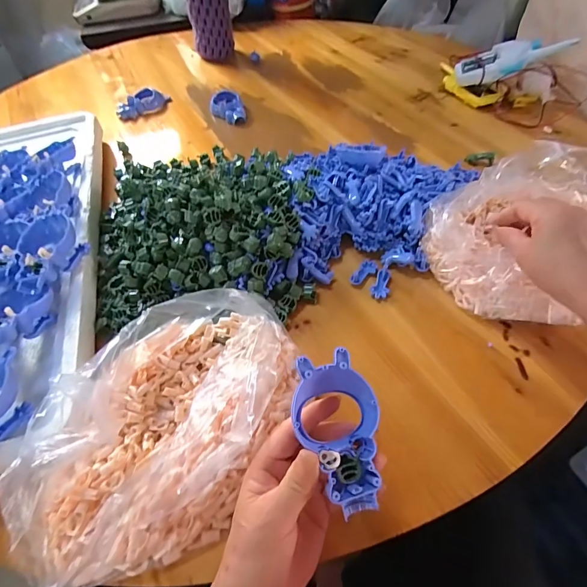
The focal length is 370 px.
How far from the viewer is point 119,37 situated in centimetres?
100.1

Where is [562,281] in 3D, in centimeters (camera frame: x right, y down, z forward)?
(21.1, -1.0, 29.0)

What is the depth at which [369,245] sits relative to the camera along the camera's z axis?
0.440 m

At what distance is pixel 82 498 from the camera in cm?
27.7

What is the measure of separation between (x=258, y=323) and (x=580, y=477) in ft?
1.990

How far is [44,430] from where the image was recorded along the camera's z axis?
0.904ft

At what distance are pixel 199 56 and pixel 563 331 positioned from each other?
92.0cm

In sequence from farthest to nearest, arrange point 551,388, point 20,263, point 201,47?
point 201,47
point 20,263
point 551,388

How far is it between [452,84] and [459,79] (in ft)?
0.080

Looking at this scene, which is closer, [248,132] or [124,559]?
[124,559]

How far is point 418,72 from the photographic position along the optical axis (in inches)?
28.76

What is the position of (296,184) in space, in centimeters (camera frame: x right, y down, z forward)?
(0.3, -12.8, 43.6)

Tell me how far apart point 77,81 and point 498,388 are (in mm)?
1029

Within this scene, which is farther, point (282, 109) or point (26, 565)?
point (282, 109)

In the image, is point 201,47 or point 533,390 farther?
point 201,47

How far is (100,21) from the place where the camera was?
99.0 centimetres

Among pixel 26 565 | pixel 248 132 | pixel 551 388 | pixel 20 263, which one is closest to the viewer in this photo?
pixel 26 565

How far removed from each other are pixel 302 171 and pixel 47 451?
14.78 inches

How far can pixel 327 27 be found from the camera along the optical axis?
0.936 metres

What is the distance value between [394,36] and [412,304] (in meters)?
0.784

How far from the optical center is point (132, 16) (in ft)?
3.303

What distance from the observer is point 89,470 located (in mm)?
283

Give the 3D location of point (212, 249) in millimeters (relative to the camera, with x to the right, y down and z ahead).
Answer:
(-91, -50, 414)
